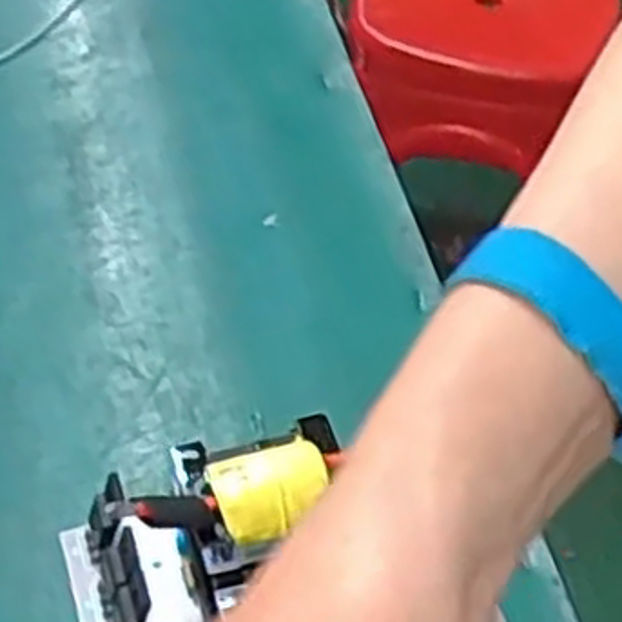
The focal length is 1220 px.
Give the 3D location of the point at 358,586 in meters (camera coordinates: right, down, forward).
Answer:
(0.009, 0.051, 0.220)

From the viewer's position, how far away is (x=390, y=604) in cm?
22.0

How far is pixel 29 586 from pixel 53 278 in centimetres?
15.9

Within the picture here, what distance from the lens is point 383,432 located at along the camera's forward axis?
0.25 meters

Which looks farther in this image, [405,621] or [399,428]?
[399,428]

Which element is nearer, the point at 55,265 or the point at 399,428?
the point at 399,428

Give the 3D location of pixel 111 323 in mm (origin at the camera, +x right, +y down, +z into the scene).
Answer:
(-84, 6, 522)

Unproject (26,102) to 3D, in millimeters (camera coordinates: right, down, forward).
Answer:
(-140, -102, 626)

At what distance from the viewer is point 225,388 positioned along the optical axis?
1.623 ft

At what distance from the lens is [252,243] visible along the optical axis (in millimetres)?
561

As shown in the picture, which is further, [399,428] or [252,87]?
[252,87]

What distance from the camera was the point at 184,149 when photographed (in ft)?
2.00

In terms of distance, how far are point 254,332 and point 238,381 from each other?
0.03 metres

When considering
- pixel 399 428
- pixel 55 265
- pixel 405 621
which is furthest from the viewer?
pixel 55 265

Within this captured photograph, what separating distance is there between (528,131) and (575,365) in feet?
3.38

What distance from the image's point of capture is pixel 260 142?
62.5 centimetres

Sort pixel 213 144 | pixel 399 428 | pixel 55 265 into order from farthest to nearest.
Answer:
pixel 213 144 > pixel 55 265 > pixel 399 428

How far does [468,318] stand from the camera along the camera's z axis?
26.4 centimetres

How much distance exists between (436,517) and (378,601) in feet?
0.07

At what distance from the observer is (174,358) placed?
50.7 centimetres

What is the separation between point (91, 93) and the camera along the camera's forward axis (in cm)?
63.9

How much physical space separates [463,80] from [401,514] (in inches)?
42.24
